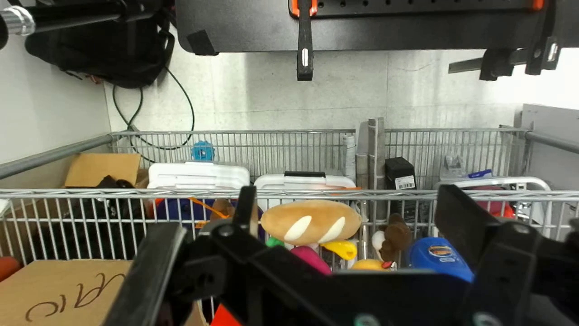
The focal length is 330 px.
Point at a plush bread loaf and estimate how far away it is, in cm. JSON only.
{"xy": [312, 222], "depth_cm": 44.8}
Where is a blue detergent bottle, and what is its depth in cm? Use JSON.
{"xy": [441, 258], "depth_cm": 44.2}
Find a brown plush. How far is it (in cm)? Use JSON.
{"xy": [396, 235], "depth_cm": 45.7}
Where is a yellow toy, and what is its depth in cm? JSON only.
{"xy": [341, 249], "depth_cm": 49.5}
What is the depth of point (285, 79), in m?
1.164
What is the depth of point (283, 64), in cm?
115.0
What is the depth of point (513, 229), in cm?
11.7
